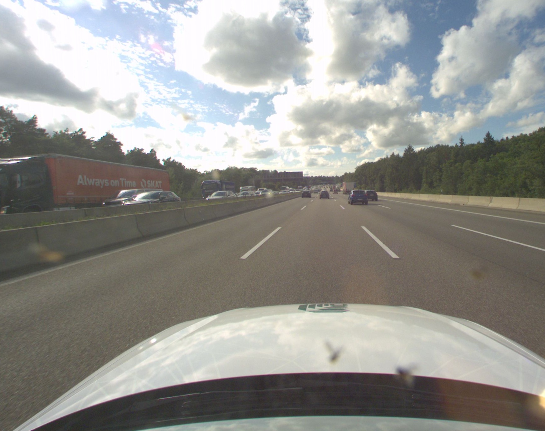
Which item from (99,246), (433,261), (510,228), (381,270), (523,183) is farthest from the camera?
(523,183)

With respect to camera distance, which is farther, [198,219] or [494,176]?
[494,176]

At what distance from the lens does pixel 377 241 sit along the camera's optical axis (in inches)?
334

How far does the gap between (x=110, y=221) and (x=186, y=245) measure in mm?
2541

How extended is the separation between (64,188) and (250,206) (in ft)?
40.0

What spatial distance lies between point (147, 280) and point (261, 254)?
8.44ft

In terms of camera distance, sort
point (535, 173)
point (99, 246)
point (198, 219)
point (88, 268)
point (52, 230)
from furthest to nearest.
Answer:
point (535, 173) > point (198, 219) > point (99, 246) > point (52, 230) > point (88, 268)

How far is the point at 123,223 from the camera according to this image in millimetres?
10515

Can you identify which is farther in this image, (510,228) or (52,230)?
(510,228)

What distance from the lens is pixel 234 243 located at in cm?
932

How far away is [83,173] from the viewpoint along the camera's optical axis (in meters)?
22.8

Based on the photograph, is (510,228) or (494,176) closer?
(510,228)

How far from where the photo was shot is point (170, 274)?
6.26m

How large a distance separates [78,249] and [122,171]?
795 inches

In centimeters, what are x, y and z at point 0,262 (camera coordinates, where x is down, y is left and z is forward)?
(86, 516, 688)

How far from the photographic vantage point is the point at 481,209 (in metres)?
19.0

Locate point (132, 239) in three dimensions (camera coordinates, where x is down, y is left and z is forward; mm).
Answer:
(704, 4326, 10549)

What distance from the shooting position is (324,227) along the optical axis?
12.2 metres

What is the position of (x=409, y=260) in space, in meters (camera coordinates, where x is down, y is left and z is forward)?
(0.94, -2.90, 6.09)

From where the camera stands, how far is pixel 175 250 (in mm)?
8575

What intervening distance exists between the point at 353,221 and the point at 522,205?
1263 cm

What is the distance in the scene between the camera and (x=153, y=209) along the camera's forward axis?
571 inches

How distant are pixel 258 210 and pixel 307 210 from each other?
4.12 meters
